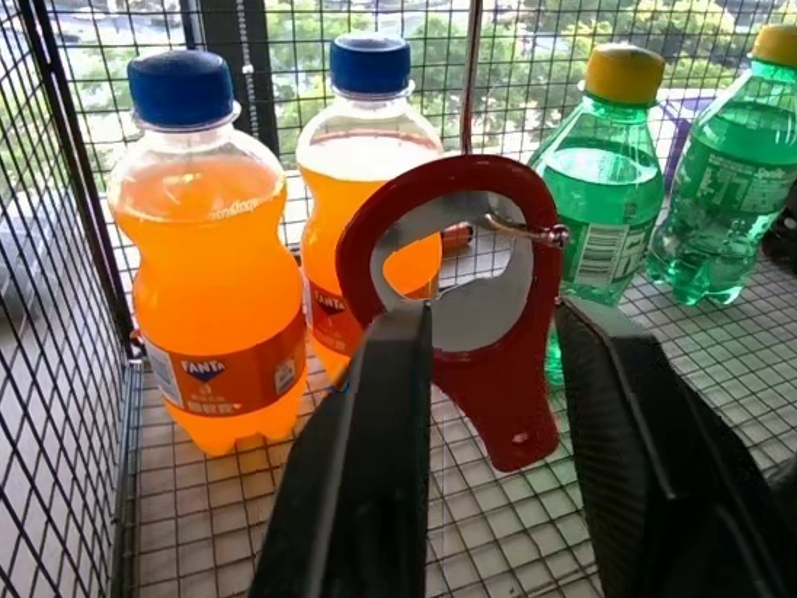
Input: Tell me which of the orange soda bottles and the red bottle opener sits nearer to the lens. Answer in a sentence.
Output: In the depth comparison of the orange soda bottles and the red bottle opener, the closer one is the red bottle opener.
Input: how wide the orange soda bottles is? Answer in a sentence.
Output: The real-world width of the orange soda bottles is close to 5.1 centimeters.
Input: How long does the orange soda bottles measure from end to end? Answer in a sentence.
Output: The true length of the orange soda bottles, not its pixel size, is 15.3 centimeters.
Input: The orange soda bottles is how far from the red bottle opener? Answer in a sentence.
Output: Measured point to point, the red bottle opener and the orange soda bottles are 11.4 centimeters apart.
